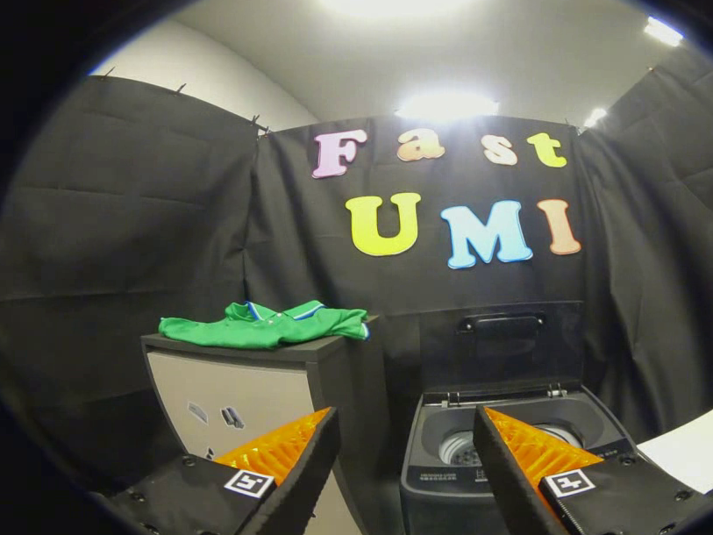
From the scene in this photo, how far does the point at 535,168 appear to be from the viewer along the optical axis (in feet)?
3.70

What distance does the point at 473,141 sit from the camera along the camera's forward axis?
1.24m

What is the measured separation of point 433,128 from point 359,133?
387mm

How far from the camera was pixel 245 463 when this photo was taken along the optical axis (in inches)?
3.15

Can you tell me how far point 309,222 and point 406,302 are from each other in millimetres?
571

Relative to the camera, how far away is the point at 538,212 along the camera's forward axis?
1.07m

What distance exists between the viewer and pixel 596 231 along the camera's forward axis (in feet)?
3.14

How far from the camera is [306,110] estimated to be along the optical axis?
2.58m

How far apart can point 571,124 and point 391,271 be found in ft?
4.91

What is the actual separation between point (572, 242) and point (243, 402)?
1.34 meters

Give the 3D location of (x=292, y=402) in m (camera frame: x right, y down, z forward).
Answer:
(-0.080, 0.170, 0.287)

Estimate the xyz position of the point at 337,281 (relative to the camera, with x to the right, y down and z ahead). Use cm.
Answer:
(-8.0, 6.6, 117.0)

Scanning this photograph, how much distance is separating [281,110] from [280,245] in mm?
1762

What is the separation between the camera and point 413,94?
2.40m

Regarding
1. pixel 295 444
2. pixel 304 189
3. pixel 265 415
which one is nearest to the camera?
pixel 295 444

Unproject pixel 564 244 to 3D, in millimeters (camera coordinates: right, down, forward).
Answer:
(889, -146, 1012)

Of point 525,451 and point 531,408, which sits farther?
point 531,408

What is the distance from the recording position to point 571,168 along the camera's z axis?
1.08 m

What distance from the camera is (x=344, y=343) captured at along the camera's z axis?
36.7 centimetres

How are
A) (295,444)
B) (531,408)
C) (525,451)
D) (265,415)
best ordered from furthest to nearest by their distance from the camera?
(531,408) → (265,415) → (295,444) → (525,451)

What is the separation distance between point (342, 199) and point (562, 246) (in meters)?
1.01

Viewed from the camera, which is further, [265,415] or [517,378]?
[517,378]

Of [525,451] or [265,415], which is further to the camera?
[265,415]
